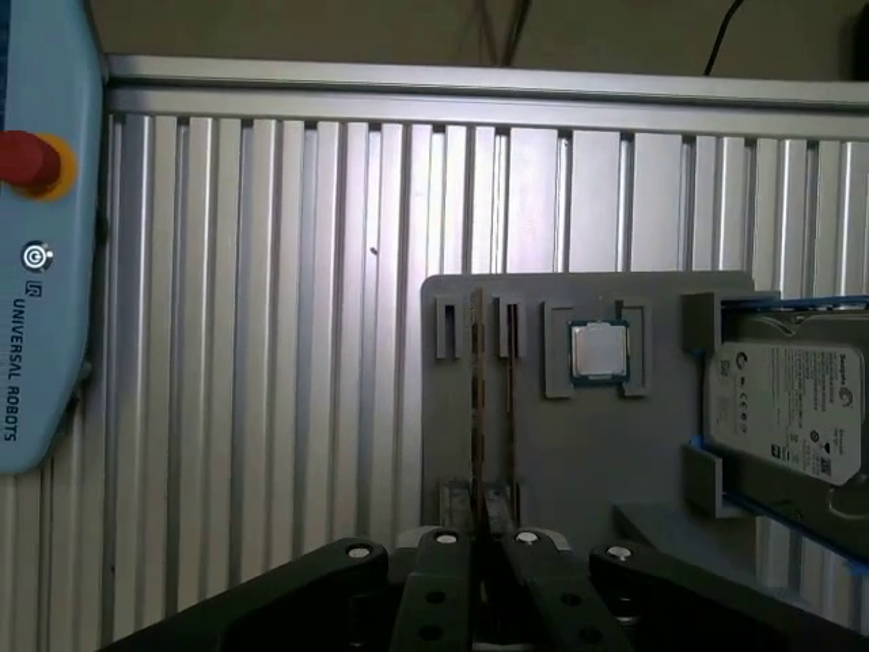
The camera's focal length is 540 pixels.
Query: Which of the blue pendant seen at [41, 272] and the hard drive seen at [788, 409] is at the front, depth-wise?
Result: The hard drive is nearer.
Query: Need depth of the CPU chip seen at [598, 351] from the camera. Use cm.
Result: The depth is 31.5 centimetres.
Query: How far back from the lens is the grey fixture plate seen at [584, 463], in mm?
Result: The grey fixture plate seen at [584, 463] sits about 327 millimetres away.
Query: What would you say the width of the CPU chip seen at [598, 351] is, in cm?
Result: Approximately 3.3 centimetres.
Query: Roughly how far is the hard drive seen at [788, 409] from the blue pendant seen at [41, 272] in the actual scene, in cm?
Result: approx 39.2 centimetres
